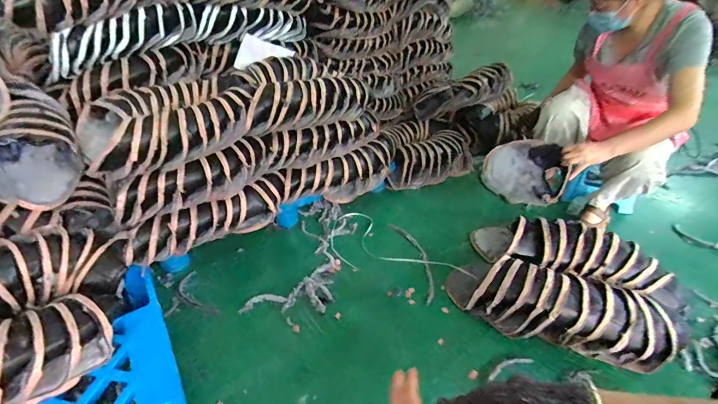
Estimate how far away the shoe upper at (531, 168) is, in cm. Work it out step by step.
Opposite edges: (480, 173), (569, 172)
True size: about 28.0 cm
Size in pixels = sqrt((569 - 480)^2 + (173 - 172)^2) = 89 px
Focal length: about 370 px
Distance from the camera = focal length * true size / size in pixels = 370 * 28.0 / 89 = 116.4 cm
